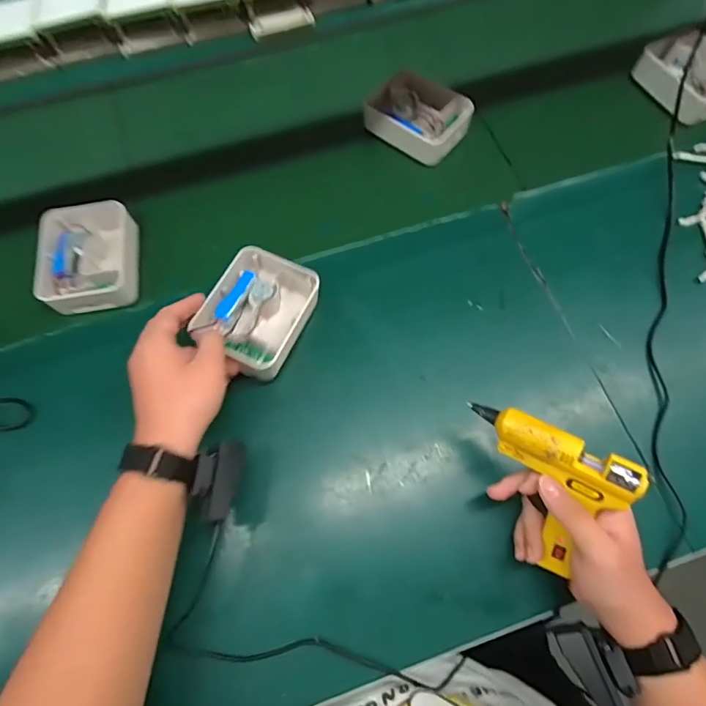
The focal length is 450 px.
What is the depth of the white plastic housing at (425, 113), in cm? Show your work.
Edges: (378, 92), (460, 140)
Real size ~ 13.2 cm
Apparent size = sqrt((460 - 378)**2 + (140 - 92)**2) = 95 px
Depth = focal length * real size / apparent size = 450 * 13.2 / 95 = 62.5 cm
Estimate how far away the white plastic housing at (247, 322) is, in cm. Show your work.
Edges: (304, 266), (243, 374)
Real size ~ 13.6 cm
Apparent size = sqrt((304 - 243)**2 + (374 - 266)**2) = 124 px
Depth = focal length * real size / apparent size = 450 * 13.6 / 124 = 49.4 cm
